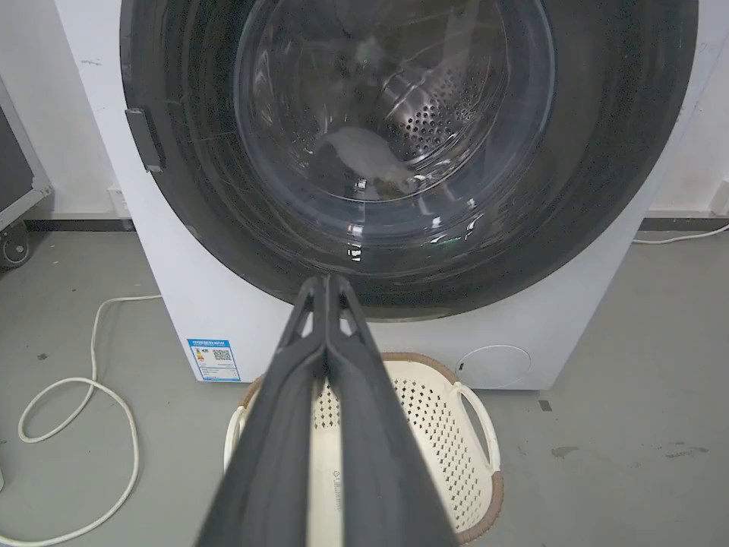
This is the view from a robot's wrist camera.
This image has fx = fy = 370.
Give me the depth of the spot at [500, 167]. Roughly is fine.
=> The spot at [500, 167] sits about 16 inches away.
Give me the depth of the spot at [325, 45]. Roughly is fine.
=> The spot at [325, 45] sits about 14 inches away.
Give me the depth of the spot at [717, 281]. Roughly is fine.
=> The spot at [717, 281] sits about 36 inches away.
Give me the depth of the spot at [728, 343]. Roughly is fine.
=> The spot at [728, 343] sits about 30 inches away.
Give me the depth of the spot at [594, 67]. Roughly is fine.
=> The spot at [594, 67] sits about 12 inches away.
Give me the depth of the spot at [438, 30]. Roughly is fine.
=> The spot at [438, 30] sits about 14 inches away.
